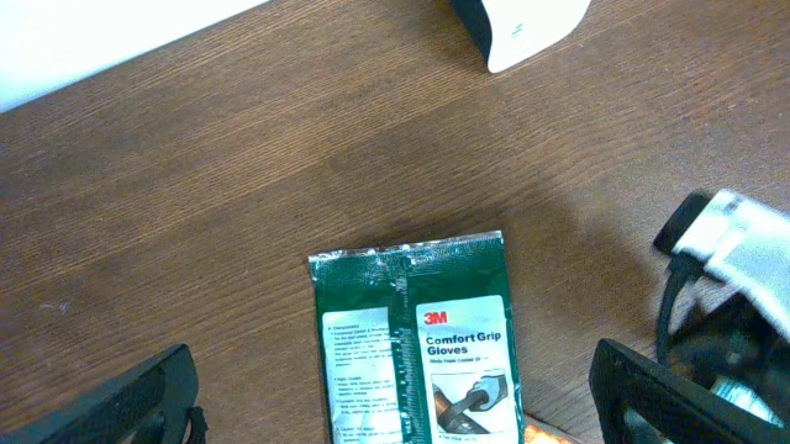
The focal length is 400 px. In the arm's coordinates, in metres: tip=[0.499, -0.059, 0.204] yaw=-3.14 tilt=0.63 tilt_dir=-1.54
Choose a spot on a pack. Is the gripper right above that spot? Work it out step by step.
Pack: pixel (415, 312)
Where the gripper would land: (399, 317)
Offset right in the image ≈ 0.011 m
Offset up in the image ≈ 0.003 m
Image right, in the arm's axes = (cos(yaw), sin(yaw)) = (cos(-3.14), sin(-3.14)) = (-1.000, -0.002)
Image up, in the arm's axes = (-sin(yaw), cos(yaw)) = (0.002, -1.000)
Move = offset right × image right + offset up × image up = 0.011 × (-1.000, -0.002) + 0.003 × (0.002, -1.000) = (-0.011, -0.003) m
Goal = tip + move = (0.499, -0.059) + (-0.011, -0.003) = (0.488, -0.062) m
Length of the move = √((-0.011)² + (-0.003)²) = 0.011 m
Lined up (within 0.02 m)? 0.011 < 0.02, so yes
